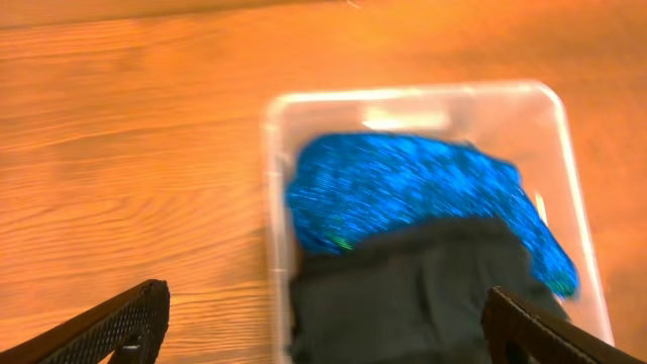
Query: Looking down the gripper's axis, how far ahead of the tips is the glittery blue cloth at (378,182)?
Result: 7.7 inches
Query: distance left right from fingers to the glittery blue cloth at (378,182)?
Result: 1.9 inches to the right
Query: Could you work out how far sideways the hand has to go to line up with the container at (499,115)?
Result: 7.1 inches to the right
Query: how far is the container at (499,115) in front of gripper along the direction its pointing
Result: 10.4 inches
